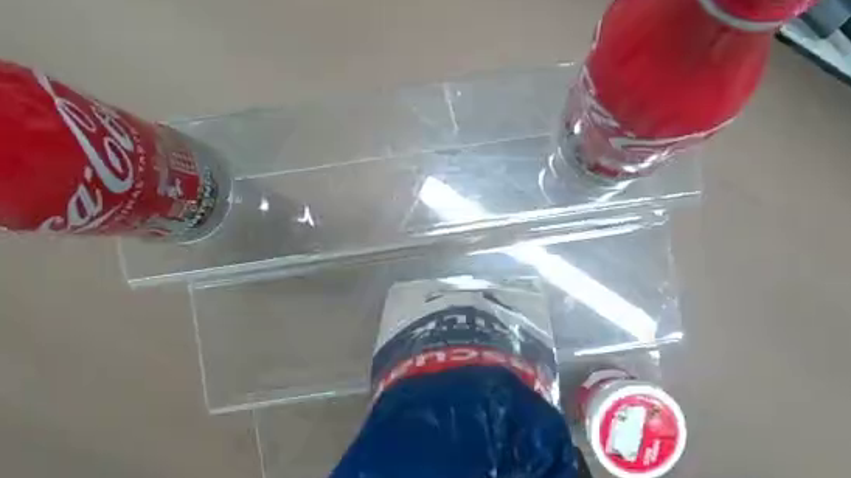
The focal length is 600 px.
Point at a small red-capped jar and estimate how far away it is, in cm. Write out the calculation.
Pixel: (629, 427)
Edges: (586, 436), (680, 410)
Size in the image = √((680 - 586)² + (436 - 410)²) = 98 px
Real size ≈ 5.5 cm
Depth = focal length · real size / size in the image = 600 · 5.5 / 98 = 33.7 cm
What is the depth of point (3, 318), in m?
0.443
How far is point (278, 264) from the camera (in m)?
0.295
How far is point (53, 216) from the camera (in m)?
0.185
